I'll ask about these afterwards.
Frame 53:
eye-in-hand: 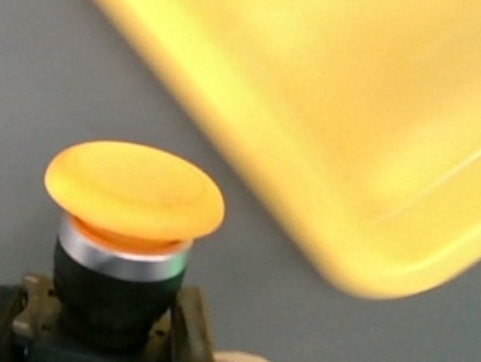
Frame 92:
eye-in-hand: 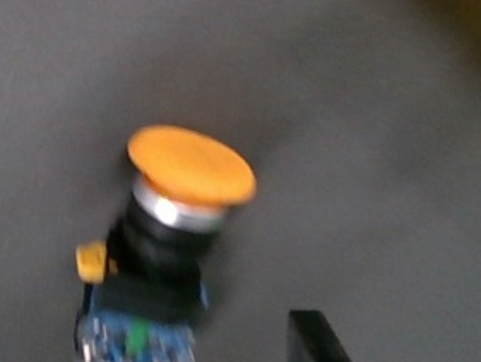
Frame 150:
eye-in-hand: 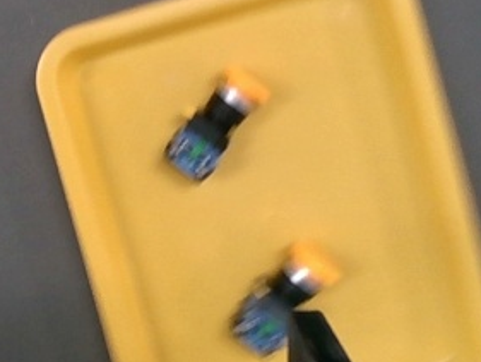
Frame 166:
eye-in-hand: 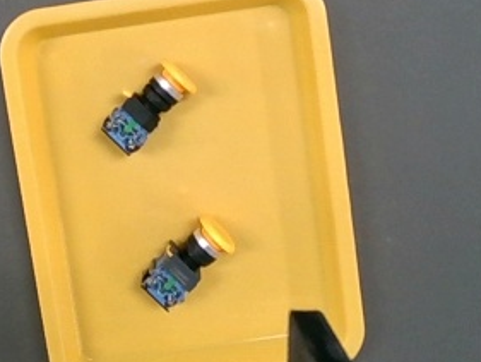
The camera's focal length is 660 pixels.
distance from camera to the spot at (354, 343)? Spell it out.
Sixty centimetres
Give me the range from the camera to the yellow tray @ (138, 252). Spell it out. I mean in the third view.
Fifty centimetres
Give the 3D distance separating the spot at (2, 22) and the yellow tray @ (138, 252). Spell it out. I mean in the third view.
Twenty centimetres
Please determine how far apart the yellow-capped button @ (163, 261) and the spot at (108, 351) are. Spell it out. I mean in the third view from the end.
Three centimetres
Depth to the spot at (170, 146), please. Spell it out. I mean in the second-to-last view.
Forty-six centimetres
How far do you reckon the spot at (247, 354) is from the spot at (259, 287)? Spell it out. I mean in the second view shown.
Three centimetres
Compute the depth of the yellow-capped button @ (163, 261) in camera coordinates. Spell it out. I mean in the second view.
Twenty centimetres
